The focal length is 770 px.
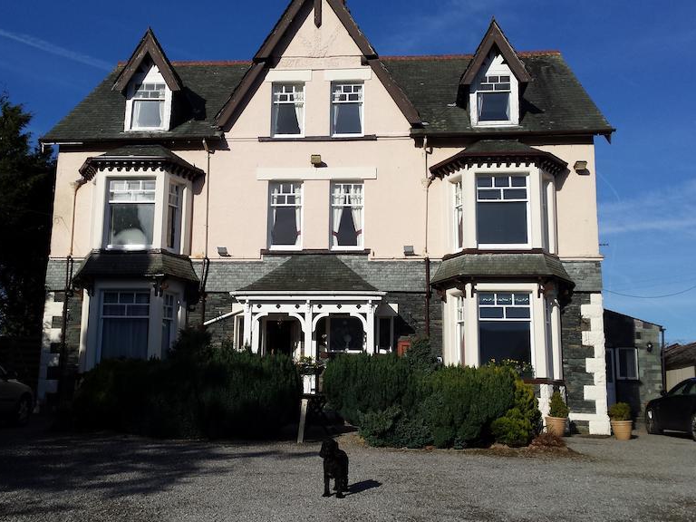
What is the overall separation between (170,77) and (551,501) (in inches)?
606

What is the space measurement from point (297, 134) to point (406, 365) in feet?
28.4

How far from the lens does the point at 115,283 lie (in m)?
18.6

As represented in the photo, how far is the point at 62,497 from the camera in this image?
26.9ft

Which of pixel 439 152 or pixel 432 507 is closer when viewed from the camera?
pixel 432 507

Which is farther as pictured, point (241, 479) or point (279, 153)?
point (279, 153)

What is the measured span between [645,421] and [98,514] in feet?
51.9

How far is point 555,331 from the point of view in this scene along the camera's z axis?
18.3 metres

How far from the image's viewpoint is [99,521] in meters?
7.18

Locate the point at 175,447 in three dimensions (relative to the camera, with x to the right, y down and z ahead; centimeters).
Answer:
(-281, 303, 1241)

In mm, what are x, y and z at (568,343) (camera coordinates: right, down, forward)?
(5246, 1973, 18464)

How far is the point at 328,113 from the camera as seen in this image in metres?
20.1

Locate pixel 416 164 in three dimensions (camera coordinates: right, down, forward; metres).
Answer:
(1.75, -2.48, 19.79)

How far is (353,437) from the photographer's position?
14.2m

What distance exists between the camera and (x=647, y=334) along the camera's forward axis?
22.3m

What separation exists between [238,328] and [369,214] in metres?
4.37

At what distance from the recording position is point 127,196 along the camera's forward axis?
1924 centimetres

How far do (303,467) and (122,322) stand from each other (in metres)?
9.49

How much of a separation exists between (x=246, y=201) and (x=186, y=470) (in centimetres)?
1063

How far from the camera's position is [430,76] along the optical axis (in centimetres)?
2225
